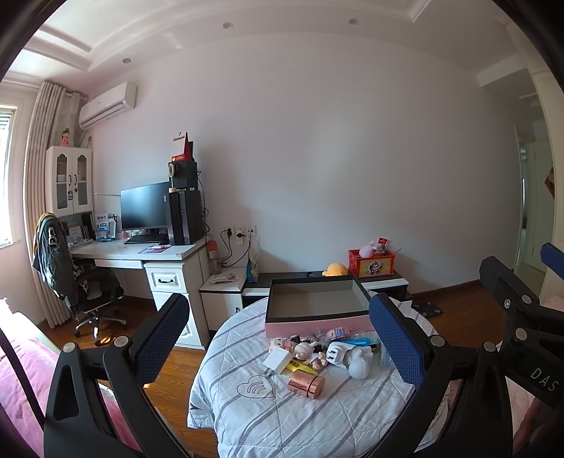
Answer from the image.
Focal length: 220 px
If you measured straight from the round table located at (246,415) to the pink box located at (317,322) with a ruler, what would you get (m)?
0.27 m
If you measured straight from pixel (340,56) to the rose-gold cylinder located at (305,384) with a ruler, what would you get (m)?
2.19 m
If you measured straight from pixel (323,158) to pixel (221,90) with a ruler, what would you get (m)?
1.05 m
If you measured straight from pixel (187,335) to pixel (306,245) with a ruler, what would you get (m)?
1.12 m
